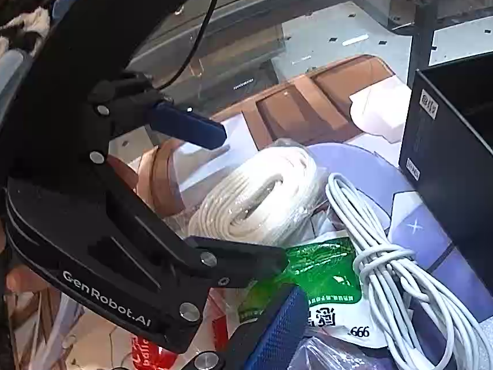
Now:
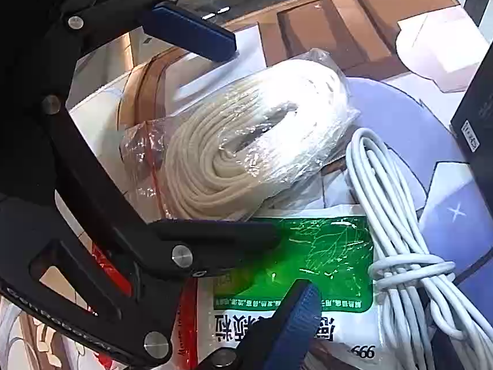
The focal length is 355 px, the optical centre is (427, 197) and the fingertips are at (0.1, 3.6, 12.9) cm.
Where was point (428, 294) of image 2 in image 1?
[398, 273]
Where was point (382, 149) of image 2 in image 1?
[351, 189]
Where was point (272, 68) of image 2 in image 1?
[261, 152]
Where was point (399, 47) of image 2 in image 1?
[353, 115]
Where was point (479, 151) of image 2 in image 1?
[421, 179]
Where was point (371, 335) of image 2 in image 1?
[365, 318]
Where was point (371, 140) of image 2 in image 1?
[342, 181]
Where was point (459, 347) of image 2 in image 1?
[429, 309]
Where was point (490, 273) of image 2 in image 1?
[449, 267]
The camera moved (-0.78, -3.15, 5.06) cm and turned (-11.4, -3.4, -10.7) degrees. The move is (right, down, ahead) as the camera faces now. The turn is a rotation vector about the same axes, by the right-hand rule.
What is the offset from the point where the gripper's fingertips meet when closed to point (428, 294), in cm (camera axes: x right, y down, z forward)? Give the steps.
In image 1: (398, 273)
Lens distortion: small
Corrected for the turn = (398, 273) rotated by (11.4, 3.4, 10.7) degrees = (413, 197)
Parallax in y = 197 - 294 = -97 px
Pixels from centre = 197 - 197 = 0 px
Depth = (focal length * move down - pixels from centre * move ahead) / parallax = (355 * (-3.15) - 0 * 5.06) / (-97) = (-1118.25 - 0) / (-97) = -1118.25 / (-97) = 11.5 cm
Right of the camera = (x - centre x) * depth / focal length = (428 - 427) * 11.5 / 355 = 0.0 cm
Down from the camera = (y - centre y) * depth / focal length = (294 - 197) * 11.5 / 355 = 3.1 cm
Offset = (right, down, depth) - fingertips = (0.0, 3.1, 11.5) - (0.1, 3.6, 12.9) = (-0.1, -0.5, -1.4) cm
Between the fingers? yes
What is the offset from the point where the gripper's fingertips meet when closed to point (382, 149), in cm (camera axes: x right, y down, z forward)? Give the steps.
In image 1: (351, 189)
Lens distortion: small
Corrected for the turn = (351, 189) rotated by (11.4, 3.4, 10.7) degrees = (380, 105)
Parallax in y = 105 - 149 = -44 px
Pixels from centre = 105 - 197 = -92 px
Depth = (focal length * move down - pixels from centre * move ahead) / parallax = (355 * (-3.15) - (-92) * 5.06) / (-44) = (-1118.25 - (-465.52)) / (-44) = -652.73 / (-44) = 14.8 cm
Right of the camera = (x - centre x) * depth / focal length = (382 - 427) * 14.8 / 355 = -1.9 cm
Down from the camera = (y - centre y) * depth / focal length = (149 - 197) * 14.8 / 355 = -2.0 cm
Offset = (right, down, depth) - fingertips = (-1.9, -2.0, 14.8) - (0.1, 3.6, 12.9) = (-2.0, -5.6, 1.9) cm
Between the fingers? no
